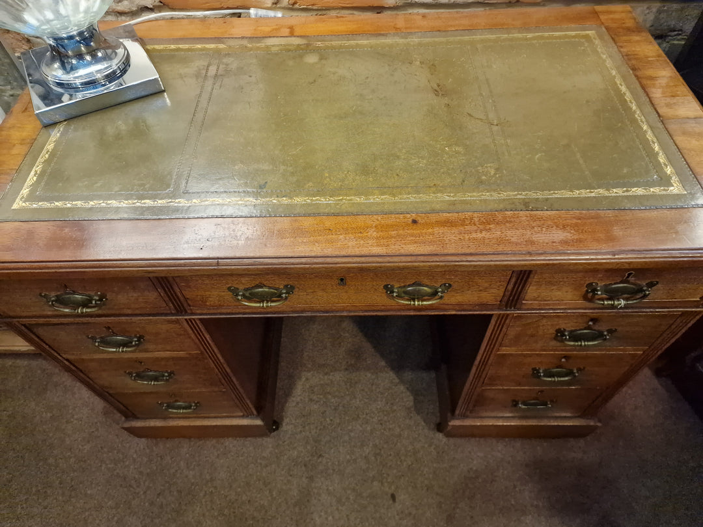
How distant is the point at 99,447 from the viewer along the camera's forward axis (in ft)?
4.68

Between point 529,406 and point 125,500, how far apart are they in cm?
117

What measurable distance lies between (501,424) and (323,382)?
0.57 m

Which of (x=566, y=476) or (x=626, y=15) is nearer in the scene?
(x=626, y=15)

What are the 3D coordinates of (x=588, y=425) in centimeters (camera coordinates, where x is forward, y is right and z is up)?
(130, 67, -46)

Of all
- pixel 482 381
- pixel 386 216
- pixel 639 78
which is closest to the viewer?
pixel 386 216

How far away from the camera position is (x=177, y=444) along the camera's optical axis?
143 centimetres

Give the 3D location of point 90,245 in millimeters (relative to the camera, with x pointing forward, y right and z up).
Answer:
(733, -411, 28)

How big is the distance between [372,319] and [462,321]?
18.9 inches

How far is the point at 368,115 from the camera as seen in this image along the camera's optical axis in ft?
2.98

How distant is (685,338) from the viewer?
1.41 m

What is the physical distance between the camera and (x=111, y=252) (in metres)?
0.73

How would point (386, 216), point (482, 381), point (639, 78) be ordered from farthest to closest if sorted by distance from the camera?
point (482, 381)
point (639, 78)
point (386, 216)

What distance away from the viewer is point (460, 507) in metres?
1.29

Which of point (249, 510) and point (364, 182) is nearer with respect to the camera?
point (364, 182)

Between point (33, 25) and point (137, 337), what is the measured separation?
0.61m

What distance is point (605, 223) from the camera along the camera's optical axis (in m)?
0.73

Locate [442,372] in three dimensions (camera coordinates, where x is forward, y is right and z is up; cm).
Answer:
(146, 29, -34)

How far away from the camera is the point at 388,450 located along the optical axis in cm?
140

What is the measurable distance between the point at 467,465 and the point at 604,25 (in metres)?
1.20

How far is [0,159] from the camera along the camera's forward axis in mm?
853

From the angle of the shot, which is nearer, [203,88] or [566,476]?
[203,88]

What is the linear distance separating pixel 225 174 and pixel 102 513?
111cm
